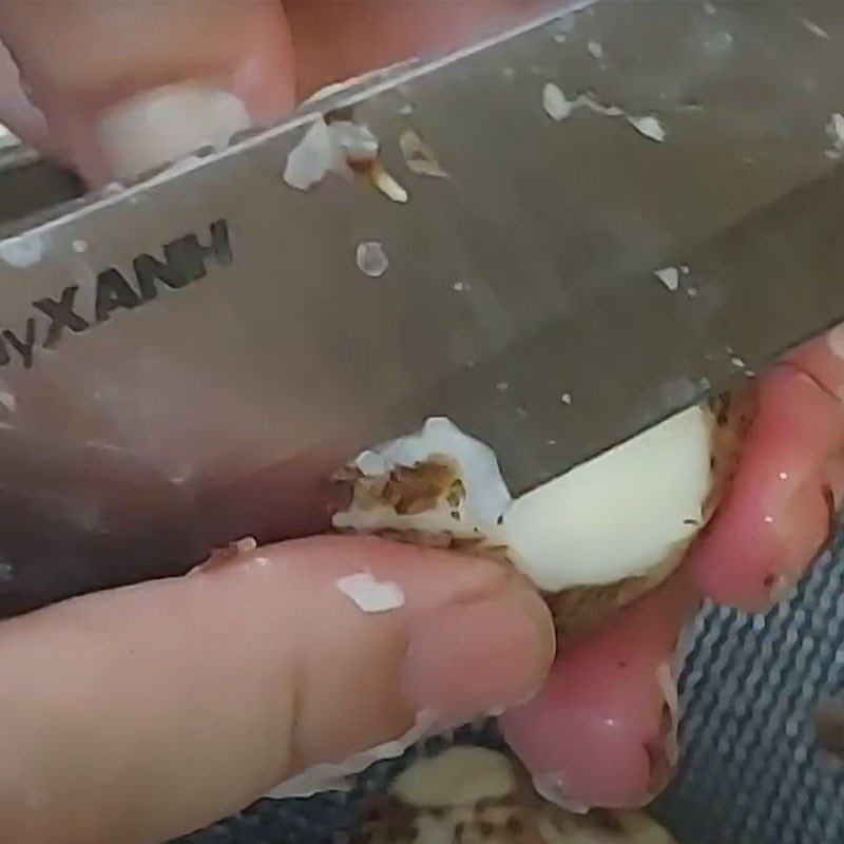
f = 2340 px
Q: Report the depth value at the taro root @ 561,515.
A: About 264 mm.
